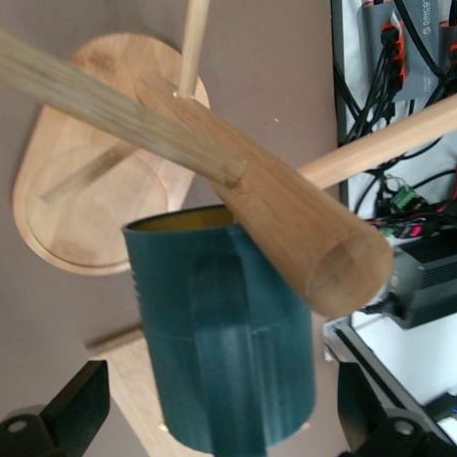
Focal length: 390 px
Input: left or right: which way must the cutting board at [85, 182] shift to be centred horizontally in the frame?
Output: Right
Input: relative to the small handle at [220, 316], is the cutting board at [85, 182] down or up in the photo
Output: Up
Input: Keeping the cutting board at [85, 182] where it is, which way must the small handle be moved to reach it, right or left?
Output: Left
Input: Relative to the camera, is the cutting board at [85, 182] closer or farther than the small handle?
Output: Farther
